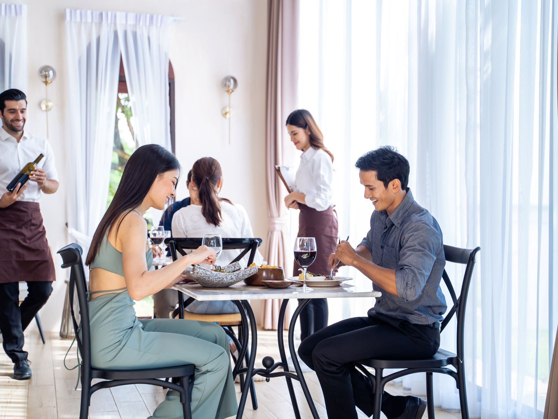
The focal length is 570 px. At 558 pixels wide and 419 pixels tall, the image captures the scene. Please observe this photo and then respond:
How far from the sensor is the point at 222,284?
6.39 ft

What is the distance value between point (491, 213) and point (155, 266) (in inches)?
77.2

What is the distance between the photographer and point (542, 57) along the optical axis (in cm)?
226

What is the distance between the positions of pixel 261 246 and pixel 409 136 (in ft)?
7.71

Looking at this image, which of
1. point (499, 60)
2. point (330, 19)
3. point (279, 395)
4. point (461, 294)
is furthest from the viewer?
point (330, 19)

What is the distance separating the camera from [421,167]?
298 centimetres

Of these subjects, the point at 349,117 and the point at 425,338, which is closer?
the point at 425,338

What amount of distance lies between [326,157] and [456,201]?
1076mm

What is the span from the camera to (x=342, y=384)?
2.04m

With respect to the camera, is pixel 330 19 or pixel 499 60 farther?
pixel 330 19

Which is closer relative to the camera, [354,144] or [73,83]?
[354,144]

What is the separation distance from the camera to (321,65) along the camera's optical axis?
452 cm

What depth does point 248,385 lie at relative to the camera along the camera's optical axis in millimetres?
2125

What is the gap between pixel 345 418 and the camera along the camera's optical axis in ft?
6.69

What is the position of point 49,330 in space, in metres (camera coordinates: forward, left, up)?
(4.87, 1.96, -1.03)

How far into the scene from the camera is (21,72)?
4754mm

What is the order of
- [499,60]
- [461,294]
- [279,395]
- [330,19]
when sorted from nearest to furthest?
1. [461,294]
2. [499,60]
3. [279,395]
4. [330,19]

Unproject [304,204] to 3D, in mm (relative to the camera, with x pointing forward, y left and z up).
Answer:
(3725, -169, 31)

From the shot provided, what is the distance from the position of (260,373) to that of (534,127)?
1532 mm

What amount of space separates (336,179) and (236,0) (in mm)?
2124

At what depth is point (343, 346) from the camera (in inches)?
79.0

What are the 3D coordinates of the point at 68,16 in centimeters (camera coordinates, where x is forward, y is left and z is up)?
(482, 177, 163)

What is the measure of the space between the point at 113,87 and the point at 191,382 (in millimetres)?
3683
